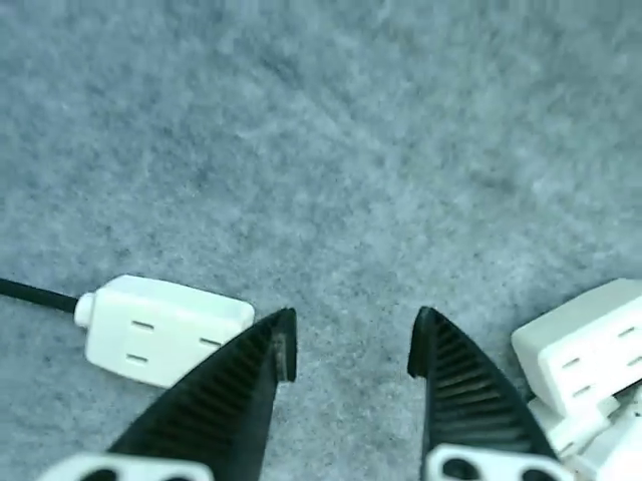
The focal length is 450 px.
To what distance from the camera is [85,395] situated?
0.170m

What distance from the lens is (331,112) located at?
0.492ft

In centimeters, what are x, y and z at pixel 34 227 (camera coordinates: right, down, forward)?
(-10.1, -0.5, 15.4)

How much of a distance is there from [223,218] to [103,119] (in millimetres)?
49

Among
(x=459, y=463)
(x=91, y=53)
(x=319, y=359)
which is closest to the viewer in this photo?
(x=459, y=463)

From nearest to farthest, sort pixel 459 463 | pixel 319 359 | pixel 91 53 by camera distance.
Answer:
pixel 459 463 < pixel 91 53 < pixel 319 359

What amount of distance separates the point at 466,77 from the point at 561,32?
0.033 meters

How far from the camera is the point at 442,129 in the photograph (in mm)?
153

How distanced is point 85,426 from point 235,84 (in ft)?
0.456

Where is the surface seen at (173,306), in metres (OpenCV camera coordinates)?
(-0.052, 0.021, 0.146)

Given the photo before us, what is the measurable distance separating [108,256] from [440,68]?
5.09 inches

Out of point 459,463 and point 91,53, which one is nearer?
point 459,463

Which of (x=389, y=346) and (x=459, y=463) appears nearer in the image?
(x=459, y=463)

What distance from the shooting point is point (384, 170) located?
0.510ft

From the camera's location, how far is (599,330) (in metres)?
0.152

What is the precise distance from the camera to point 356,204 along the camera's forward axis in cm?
15.8

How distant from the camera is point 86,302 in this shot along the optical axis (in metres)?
0.153

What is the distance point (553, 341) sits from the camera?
0.502 ft

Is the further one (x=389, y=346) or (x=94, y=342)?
(x=389, y=346)

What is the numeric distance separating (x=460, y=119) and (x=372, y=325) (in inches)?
3.12

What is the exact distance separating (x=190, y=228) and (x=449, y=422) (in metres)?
0.108

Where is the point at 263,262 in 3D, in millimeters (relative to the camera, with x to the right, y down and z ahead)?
(-25, 7, 161)

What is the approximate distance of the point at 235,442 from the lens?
0.082 m
